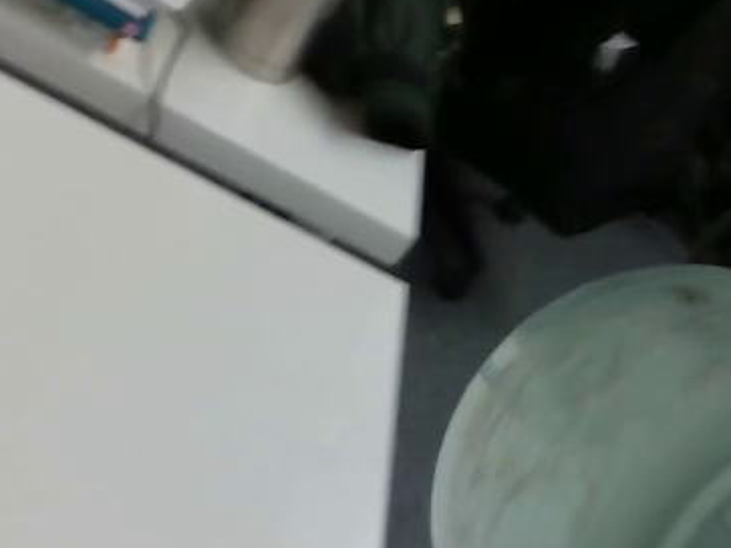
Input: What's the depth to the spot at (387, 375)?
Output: About 77.1 centimetres.
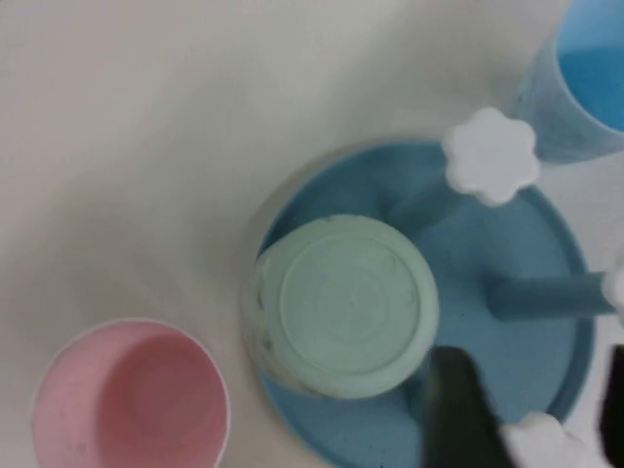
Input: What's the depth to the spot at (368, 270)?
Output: About 20.4 centimetres.
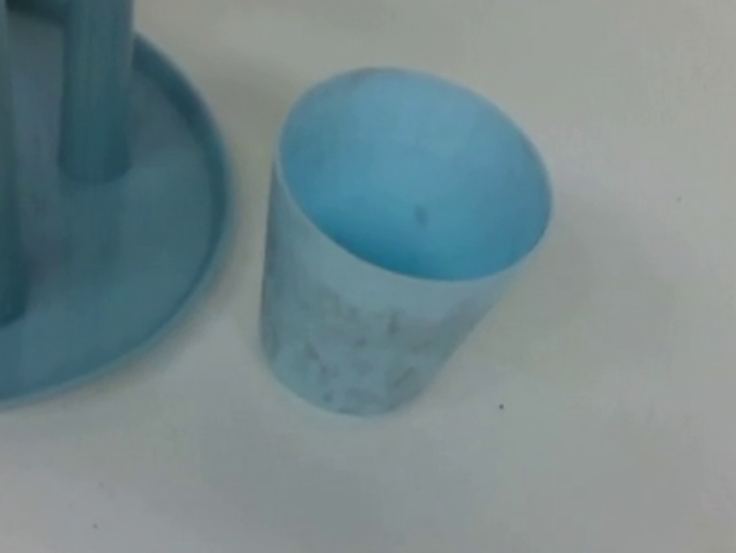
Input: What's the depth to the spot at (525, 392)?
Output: About 38.5 centimetres.
